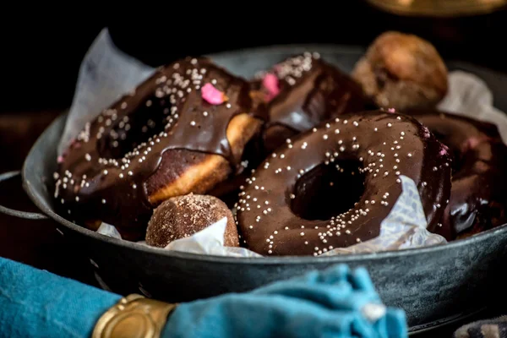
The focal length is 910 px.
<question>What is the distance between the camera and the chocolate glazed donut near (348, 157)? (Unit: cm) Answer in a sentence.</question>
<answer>The camera sees the chocolate glazed donut near (348, 157) at a depth of 38.7 centimetres.</answer>
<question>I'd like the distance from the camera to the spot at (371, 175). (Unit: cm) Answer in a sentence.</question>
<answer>From the viewpoint of this photo, the spot at (371, 175) is 37.1 centimetres away.</answer>
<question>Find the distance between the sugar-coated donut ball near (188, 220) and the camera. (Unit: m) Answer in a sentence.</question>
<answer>The range from the camera to the sugar-coated donut ball near (188, 220) is 0.368 metres.</answer>
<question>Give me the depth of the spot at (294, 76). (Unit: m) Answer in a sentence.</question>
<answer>The camera sees the spot at (294, 76) at a depth of 0.460 metres.</answer>
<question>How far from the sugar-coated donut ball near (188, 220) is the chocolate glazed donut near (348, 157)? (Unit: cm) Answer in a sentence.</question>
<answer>The chocolate glazed donut near (348, 157) and the sugar-coated donut ball near (188, 220) sit about 7.3 centimetres from each other.</answer>
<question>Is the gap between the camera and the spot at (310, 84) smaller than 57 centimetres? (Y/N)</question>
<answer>Y</answer>
